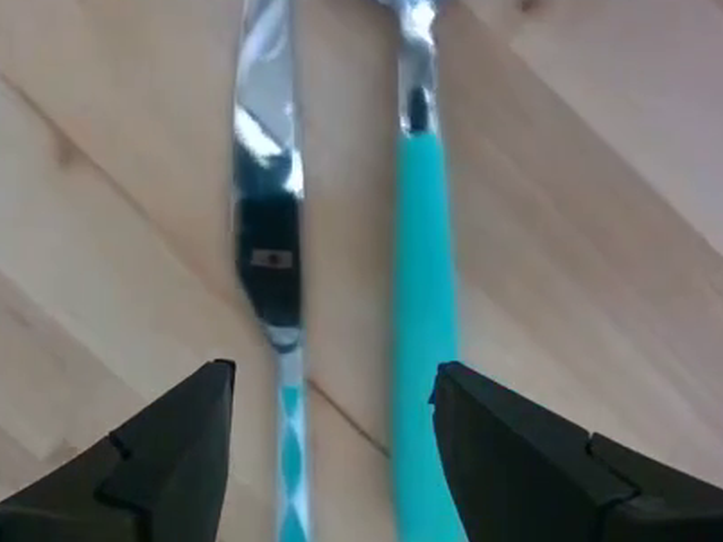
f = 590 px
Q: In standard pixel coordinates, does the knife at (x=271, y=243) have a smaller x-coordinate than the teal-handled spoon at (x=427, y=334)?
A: yes
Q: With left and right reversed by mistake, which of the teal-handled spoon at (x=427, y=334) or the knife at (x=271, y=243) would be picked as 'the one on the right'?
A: the knife
